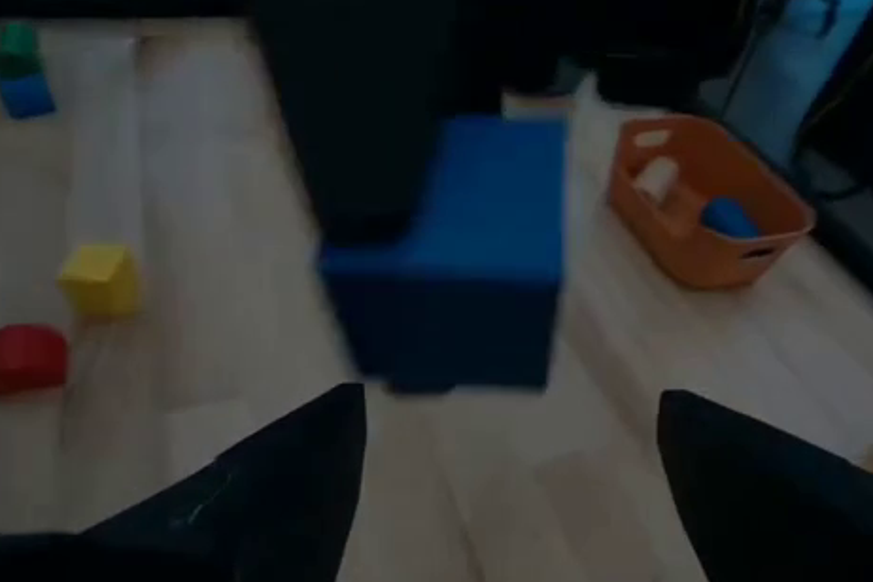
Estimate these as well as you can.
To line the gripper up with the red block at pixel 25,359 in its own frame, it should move 24 centimetres left and 8 centimetres down.
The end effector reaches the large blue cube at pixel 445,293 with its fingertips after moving 1 centimetre to the left, 3 centimetres up and 3 centimetres back.
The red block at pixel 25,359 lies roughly 32 centimetres from the fingertips.
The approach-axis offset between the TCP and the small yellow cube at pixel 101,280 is 23 centimetres.
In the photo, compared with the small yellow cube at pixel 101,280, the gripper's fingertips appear lower.
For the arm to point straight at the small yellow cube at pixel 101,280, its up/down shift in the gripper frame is 5 centimetres down.
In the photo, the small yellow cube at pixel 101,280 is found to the left of the gripper.
